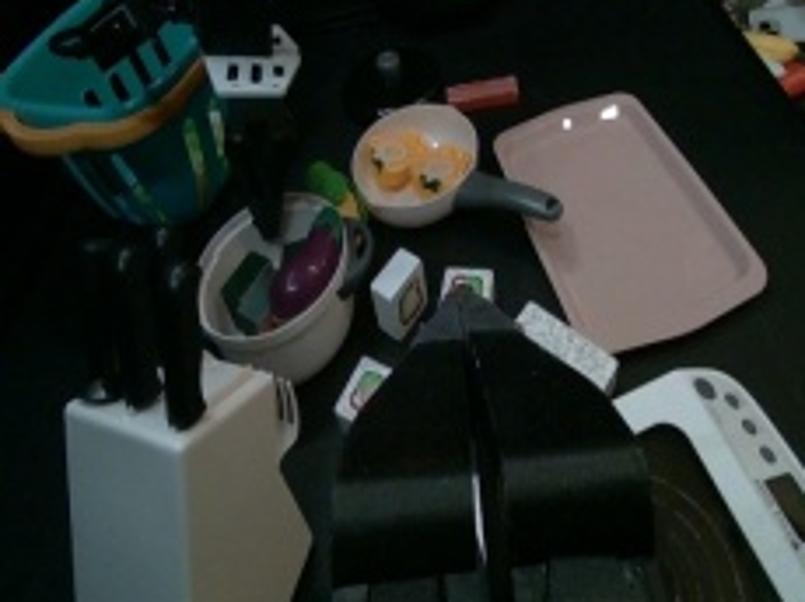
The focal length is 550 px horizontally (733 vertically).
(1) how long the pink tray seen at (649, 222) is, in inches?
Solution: 8.0 inches
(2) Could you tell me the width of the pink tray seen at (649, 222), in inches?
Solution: 5.4 inches
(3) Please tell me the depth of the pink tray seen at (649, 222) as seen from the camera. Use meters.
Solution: 0.424 meters
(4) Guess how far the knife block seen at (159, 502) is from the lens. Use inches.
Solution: 8.8 inches
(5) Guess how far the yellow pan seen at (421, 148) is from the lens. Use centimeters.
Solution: 49.8 centimeters
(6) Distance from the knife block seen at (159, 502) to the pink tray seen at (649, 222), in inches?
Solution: 13.8 inches
